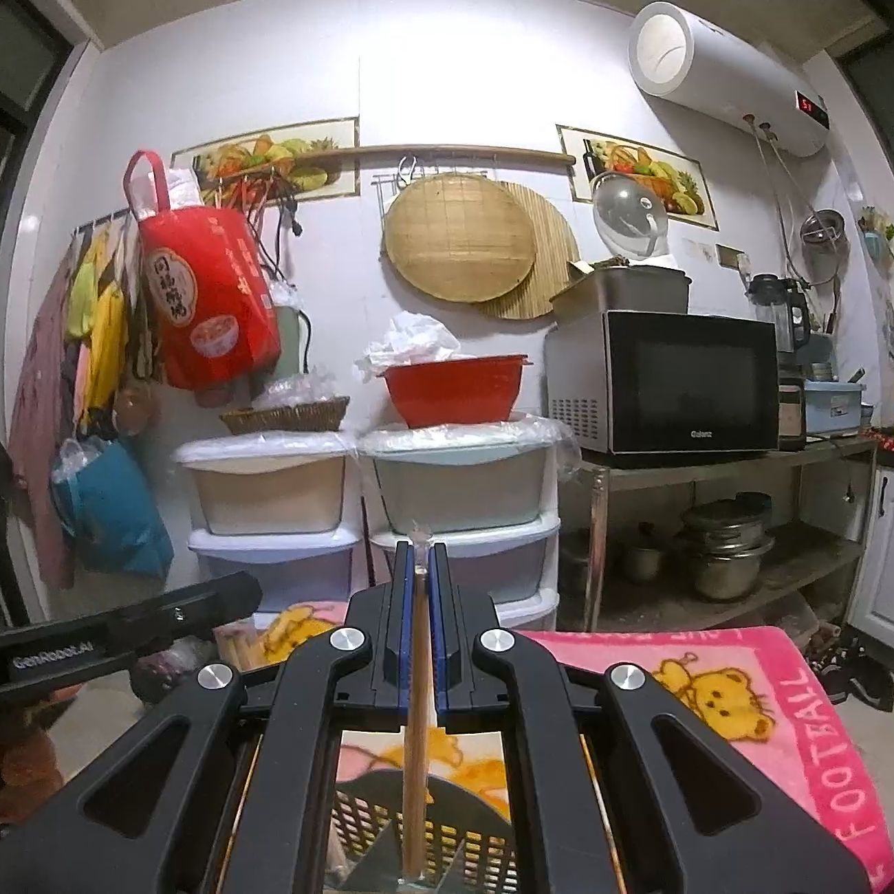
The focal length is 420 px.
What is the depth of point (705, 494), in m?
1.094
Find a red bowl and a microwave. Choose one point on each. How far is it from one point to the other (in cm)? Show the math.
Red bowl: at (455, 395), depth ≈ 72.1 cm
Microwave: at (685, 382), depth ≈ 65.4 cm
Offset in the image plane ≈ 42.5 cm
Depth offset = 72.1 − 65.4 = 6.7 cm
Total distance = √(offset in the image plane² + depth offset²) = √(42.5² + 6.7²) = 43.0 cm
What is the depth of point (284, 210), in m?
0.941
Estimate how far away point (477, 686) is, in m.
0.071
